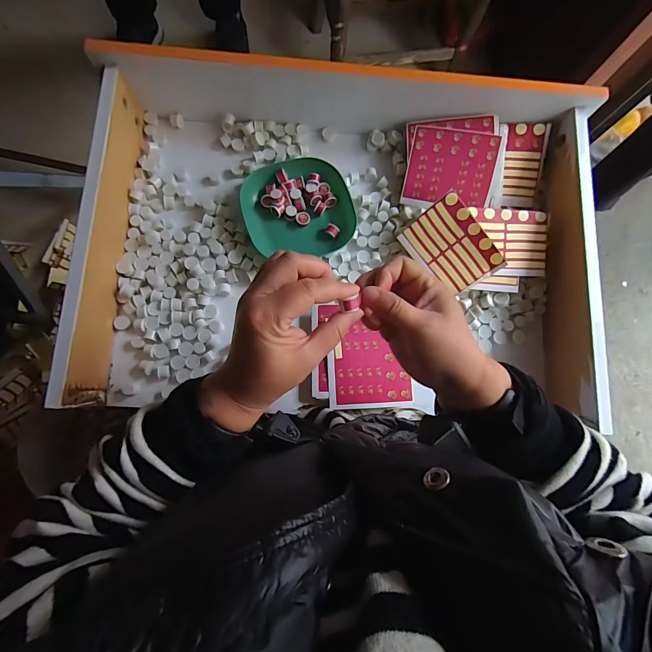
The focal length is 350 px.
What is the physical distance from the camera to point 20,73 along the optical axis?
1.184 meters

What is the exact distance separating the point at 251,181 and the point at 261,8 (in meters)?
1.028

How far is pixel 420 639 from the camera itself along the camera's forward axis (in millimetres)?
137

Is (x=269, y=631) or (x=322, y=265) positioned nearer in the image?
(x=269, y=631)

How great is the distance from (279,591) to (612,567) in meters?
0.134

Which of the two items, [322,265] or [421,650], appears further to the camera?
[322,265]

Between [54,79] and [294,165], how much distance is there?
144.9cm

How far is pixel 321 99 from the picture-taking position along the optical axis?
48.3 cm

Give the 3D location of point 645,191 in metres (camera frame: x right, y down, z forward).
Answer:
(1.028, -0.435, 1.150)

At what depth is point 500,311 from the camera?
0.462 meters

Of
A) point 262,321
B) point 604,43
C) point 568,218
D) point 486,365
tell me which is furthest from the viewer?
point 604,43

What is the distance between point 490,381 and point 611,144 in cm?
126.3

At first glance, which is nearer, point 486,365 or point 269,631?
point 269,631

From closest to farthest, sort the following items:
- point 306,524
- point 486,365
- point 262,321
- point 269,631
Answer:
point 269,631 → point 306,524 → point 262,321 → point 486,365

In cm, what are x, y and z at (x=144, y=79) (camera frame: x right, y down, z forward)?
(-23.1, -31.1, 44.4)

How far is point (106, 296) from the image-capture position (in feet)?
1.358

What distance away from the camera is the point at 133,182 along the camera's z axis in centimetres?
45.8

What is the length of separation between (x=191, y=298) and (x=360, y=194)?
0.264 metres

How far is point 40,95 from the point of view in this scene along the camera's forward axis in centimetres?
126.7

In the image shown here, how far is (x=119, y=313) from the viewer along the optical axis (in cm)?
43.6

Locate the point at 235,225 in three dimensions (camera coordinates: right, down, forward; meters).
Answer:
(-0.121, -0.133, 0.463)

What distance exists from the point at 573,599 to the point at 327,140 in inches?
20.77

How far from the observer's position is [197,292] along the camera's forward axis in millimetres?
439
